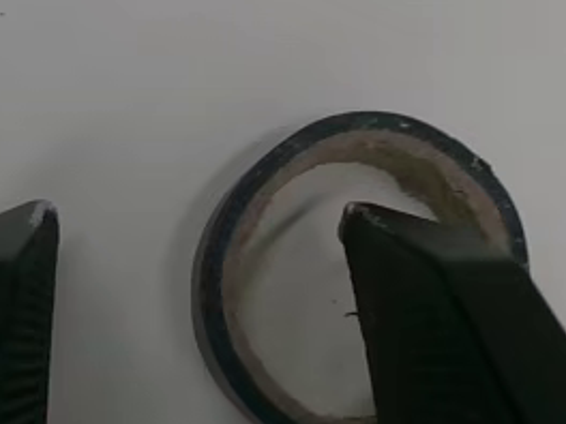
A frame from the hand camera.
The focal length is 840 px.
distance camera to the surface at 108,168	10.6 cm
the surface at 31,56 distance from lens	10.7 cm
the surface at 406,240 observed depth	9.5 cm
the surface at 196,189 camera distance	10.8 cm
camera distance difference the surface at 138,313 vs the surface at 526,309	2.8 cm
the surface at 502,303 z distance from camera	7.6 cm
